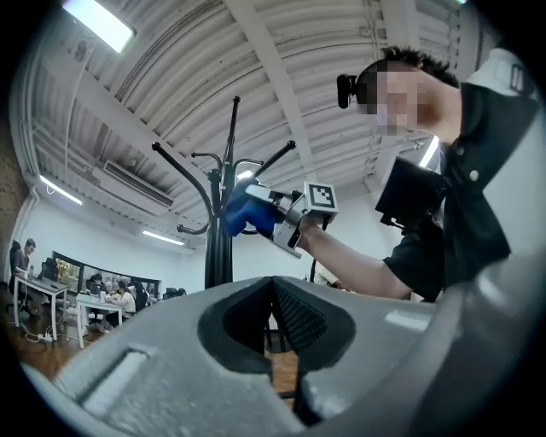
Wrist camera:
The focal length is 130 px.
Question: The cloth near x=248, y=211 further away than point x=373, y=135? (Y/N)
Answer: N.

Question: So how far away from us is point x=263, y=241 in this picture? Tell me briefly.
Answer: Roughly 3.40 metres.

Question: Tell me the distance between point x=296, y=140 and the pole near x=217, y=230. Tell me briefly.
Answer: They're about 1.79 metres apart.

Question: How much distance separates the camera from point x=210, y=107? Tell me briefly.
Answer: 1.22 metres or so.

